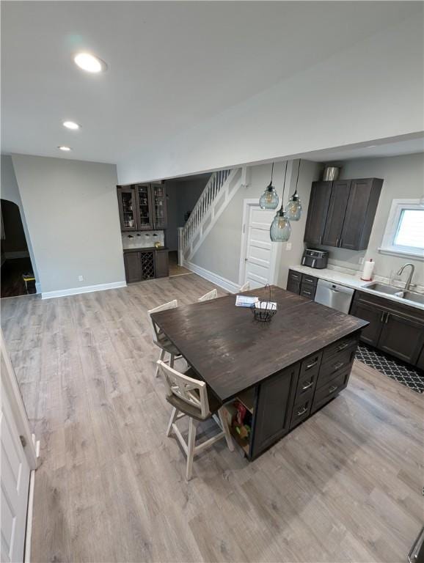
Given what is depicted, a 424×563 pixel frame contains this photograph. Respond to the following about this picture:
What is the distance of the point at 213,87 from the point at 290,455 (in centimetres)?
296

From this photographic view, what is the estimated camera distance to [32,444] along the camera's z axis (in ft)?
5.83

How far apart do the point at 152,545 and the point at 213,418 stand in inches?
36.6

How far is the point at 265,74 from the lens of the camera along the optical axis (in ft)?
4.66

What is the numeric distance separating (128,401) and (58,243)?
3848 millimetres

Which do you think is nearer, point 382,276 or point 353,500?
point 353,500

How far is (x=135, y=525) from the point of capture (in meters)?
1.49

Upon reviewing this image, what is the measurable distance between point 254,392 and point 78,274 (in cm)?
488

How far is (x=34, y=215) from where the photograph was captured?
4348mm

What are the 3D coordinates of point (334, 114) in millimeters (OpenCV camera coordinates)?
(708, -961, 1295)

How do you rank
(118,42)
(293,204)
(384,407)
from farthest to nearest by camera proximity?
(384,407)
(293,204)
(118,42)

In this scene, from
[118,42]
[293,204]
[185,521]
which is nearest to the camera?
[118,42]

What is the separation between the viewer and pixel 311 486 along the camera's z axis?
5.64ft

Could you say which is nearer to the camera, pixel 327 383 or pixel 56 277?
pixel 327 383

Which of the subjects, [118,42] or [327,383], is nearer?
[118,42]

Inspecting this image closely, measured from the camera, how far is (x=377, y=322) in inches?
123

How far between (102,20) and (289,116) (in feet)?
3.71

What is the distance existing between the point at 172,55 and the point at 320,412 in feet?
10.3

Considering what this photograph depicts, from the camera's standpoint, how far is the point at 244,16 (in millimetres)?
970

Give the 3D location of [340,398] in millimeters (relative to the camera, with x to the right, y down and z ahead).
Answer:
(1430, 1307, 2512)

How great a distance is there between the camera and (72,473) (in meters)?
1.78

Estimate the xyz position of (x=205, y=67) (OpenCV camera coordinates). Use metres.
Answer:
(-0.04, -1.28, 1.35)

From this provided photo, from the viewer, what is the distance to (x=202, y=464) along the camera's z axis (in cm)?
186
